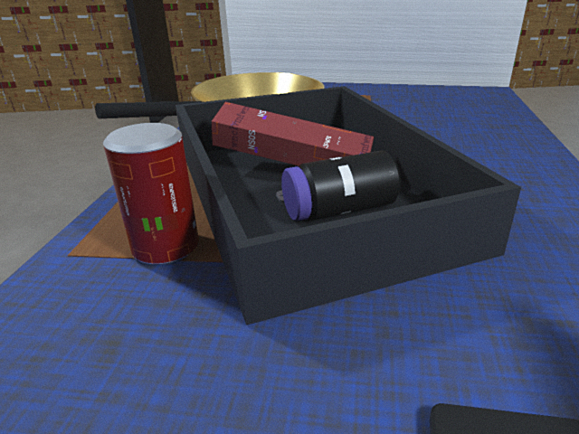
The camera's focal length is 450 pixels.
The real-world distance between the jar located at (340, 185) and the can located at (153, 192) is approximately 18.4 centimetres.
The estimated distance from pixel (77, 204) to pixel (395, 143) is 176.2 centimetres.
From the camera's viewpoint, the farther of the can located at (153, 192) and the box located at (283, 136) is the box.
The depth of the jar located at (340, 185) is 46.6 centimetres.
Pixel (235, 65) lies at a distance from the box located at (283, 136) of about 62.1 centimetres.
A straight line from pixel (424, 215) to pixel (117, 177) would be 26.5 centimetres long.
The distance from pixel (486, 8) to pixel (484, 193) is 73.4 centimetres.
